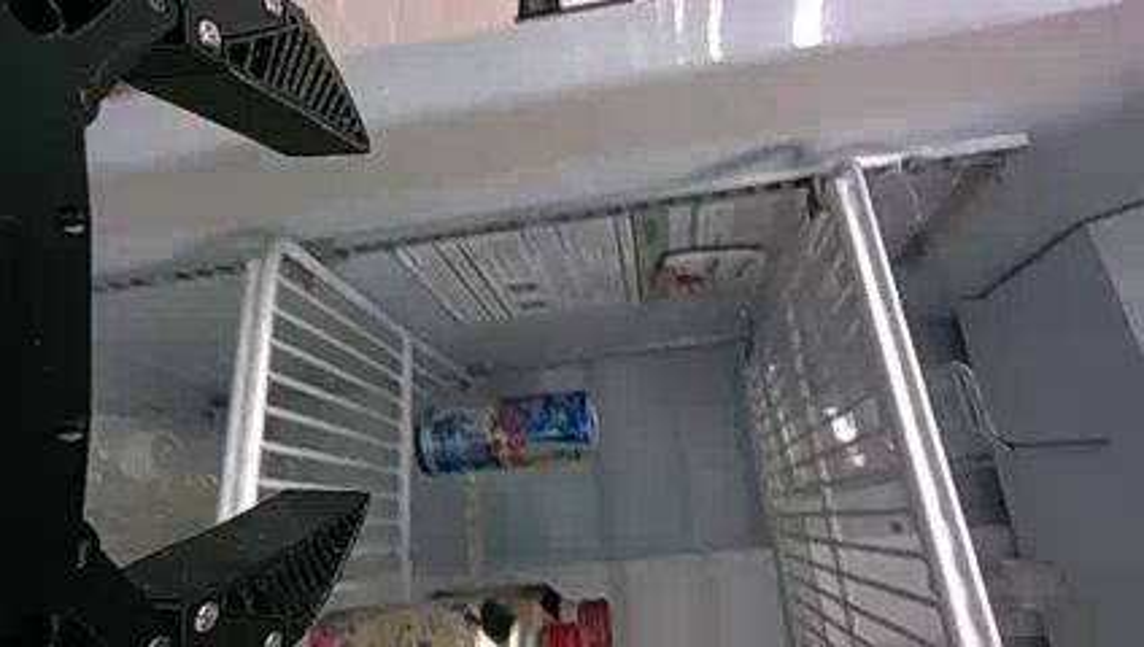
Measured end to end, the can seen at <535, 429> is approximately 5.2 inches.
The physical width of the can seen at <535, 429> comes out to 1.9 inches.
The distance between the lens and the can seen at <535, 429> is 16.5 inches.
